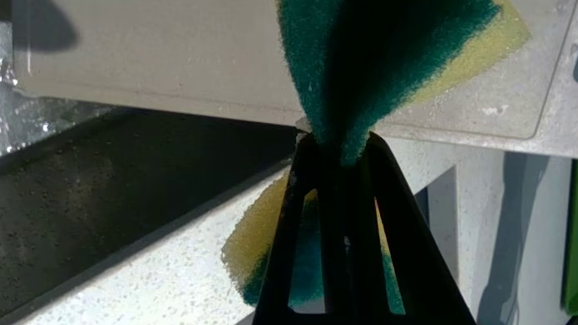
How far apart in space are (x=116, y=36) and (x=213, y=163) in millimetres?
153

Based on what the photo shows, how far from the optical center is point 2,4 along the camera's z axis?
0.46 meters

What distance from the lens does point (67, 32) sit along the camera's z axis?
0.30 metres

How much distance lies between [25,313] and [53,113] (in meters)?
0.24

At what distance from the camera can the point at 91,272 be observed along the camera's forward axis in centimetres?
33.1

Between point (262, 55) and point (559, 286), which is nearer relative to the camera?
point (262, 55)

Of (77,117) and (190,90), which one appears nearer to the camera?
(190,90)

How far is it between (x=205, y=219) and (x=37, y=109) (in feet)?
0.73

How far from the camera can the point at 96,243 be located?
0.36m

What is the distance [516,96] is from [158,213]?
0.25 metres

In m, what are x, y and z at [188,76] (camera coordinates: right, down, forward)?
(-0.057, -0.049, 0.307)

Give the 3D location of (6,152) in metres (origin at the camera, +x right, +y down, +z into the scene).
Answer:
(-0.245, -0.009, 0.469)

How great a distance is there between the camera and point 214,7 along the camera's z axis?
0.29m

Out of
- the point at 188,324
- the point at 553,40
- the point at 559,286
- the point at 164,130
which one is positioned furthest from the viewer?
the point at 559,286

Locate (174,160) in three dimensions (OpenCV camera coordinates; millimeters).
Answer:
(-94, -1, 446)

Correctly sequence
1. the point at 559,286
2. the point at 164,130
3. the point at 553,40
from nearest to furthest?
the point at 553,40 → the point at 164,130 → the point at 559,286

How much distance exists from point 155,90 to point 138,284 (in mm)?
126

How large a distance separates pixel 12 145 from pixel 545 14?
0.42m

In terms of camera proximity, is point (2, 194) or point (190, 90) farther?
point (2, 194)

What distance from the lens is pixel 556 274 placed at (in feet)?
2.80

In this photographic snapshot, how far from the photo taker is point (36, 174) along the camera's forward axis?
1.500ft

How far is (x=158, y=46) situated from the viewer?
0.30 m

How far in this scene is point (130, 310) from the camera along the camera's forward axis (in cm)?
34.7
